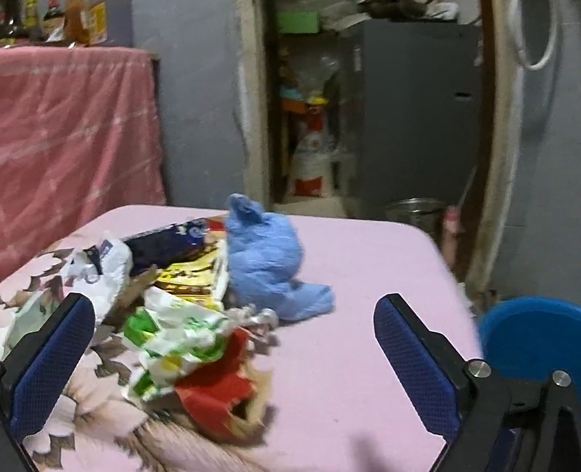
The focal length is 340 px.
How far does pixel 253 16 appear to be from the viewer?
678 mm

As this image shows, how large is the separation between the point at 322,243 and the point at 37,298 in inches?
11.37

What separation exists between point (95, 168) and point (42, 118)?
0.15 m

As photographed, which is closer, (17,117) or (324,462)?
(324,462)

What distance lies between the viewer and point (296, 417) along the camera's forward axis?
0.589 feet

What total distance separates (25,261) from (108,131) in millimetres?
286

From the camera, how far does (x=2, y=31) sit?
0.47 meters

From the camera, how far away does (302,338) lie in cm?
24.6

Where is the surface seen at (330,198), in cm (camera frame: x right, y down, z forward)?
(20.7, -18.9, 174.8)

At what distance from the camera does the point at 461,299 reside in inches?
11.03

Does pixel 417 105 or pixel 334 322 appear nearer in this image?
pixel 334 322

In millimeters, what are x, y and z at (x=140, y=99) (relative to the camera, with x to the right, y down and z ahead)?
(-308, -283, 616)

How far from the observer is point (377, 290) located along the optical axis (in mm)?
301

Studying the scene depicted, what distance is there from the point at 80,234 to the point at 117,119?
10.67 inches

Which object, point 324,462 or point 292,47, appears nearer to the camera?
point 324,462

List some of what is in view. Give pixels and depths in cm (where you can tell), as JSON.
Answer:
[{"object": "blue cloth", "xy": [267, 260], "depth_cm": 24.0}, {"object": "blue bucket", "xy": [560, 365]}]

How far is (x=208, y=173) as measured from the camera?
0.85m

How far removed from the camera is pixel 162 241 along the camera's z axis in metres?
0.29
